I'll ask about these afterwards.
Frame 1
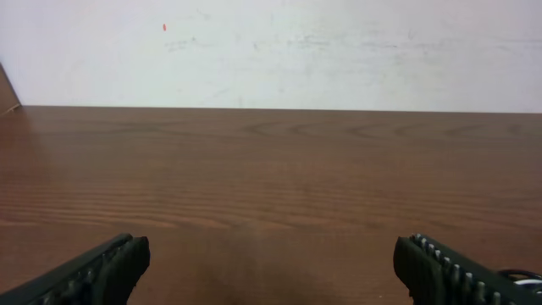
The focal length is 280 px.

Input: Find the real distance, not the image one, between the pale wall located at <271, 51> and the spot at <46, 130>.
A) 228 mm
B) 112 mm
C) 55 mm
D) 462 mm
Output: D) 462 mm
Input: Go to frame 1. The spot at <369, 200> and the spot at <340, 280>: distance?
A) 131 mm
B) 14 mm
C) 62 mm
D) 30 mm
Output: A) 131 mm
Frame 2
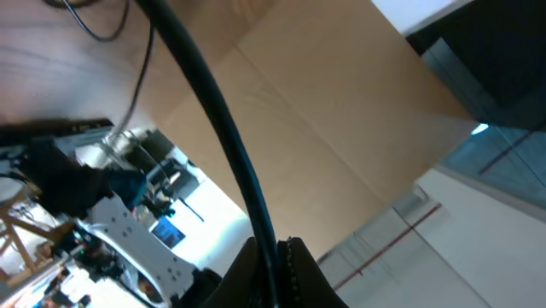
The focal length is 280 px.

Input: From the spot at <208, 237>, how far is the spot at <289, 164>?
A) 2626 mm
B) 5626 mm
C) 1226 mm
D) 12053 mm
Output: A) 2626 mm
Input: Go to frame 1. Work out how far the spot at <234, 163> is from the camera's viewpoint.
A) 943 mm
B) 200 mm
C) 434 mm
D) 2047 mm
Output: C) 434 mm
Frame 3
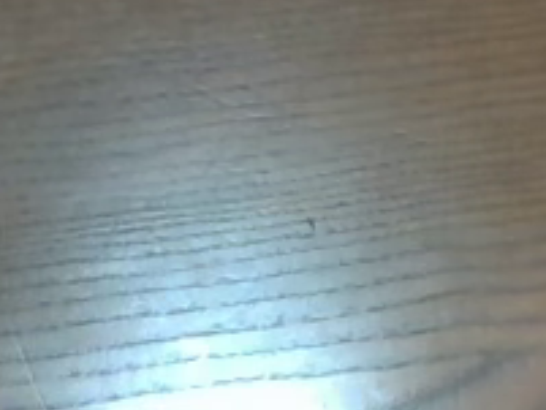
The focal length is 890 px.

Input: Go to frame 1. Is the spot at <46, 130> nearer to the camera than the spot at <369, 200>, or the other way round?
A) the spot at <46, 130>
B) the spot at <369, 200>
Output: B) the spot at <369, 200>
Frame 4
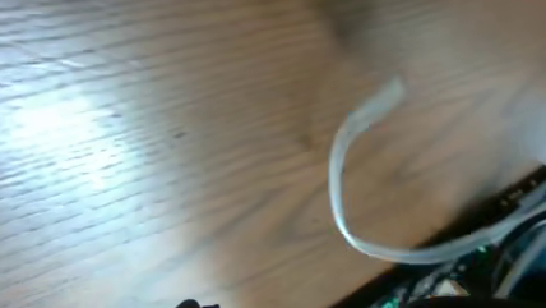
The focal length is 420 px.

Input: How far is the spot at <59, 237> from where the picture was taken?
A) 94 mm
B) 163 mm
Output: B) 163 mm
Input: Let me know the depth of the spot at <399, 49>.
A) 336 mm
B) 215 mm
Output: B) 215 mm
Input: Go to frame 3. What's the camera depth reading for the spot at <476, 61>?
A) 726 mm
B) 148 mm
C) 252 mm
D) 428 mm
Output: C) 252 mm
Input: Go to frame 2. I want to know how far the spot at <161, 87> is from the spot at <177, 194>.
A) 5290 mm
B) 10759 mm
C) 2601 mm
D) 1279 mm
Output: C) 2601 mm
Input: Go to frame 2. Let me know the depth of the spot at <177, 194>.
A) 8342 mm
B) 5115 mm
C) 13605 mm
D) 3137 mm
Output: D) 3137 mm
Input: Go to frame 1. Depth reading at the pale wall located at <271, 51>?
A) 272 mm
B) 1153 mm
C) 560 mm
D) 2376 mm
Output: C) 560 mm
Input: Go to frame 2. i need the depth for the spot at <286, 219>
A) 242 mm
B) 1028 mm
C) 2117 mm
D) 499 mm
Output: B) 1028 mm
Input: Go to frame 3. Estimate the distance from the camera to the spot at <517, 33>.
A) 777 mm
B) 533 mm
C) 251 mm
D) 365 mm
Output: C) 251 mm
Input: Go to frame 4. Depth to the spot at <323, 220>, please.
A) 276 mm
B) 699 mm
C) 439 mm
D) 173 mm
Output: A) 276 mm
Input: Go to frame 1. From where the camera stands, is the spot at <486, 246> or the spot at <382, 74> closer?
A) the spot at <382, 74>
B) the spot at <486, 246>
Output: B) the spot at <486, 246>
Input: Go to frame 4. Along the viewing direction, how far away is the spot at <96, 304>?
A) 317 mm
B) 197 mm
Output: B) 197 mm
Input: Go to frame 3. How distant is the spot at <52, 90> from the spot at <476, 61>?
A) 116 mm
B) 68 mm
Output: A) 116 mm
